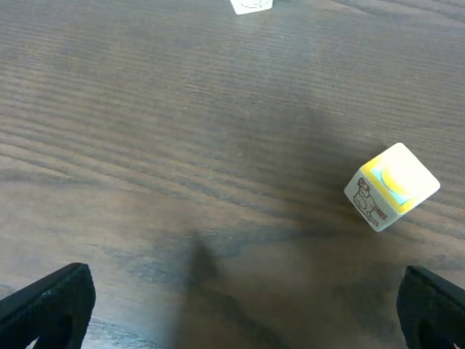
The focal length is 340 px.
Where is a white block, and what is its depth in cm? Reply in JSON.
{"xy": [392, 183], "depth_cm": 16.3}
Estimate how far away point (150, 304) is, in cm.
16.7
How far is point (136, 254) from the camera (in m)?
0.178
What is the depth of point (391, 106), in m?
0.224
